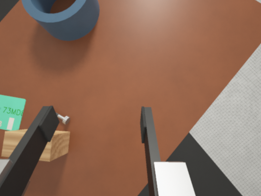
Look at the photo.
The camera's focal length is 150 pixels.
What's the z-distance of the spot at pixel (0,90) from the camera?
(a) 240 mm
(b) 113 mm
(a) 240 mm
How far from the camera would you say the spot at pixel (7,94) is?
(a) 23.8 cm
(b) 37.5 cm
(a) 23.8 cm
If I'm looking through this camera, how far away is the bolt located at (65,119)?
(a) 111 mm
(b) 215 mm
(b) 215 mm
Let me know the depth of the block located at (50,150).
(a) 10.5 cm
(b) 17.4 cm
(b) 17.4 cm
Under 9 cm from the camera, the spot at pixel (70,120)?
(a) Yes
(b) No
(b) No
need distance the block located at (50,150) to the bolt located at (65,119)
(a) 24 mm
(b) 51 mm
(b) 51 mm
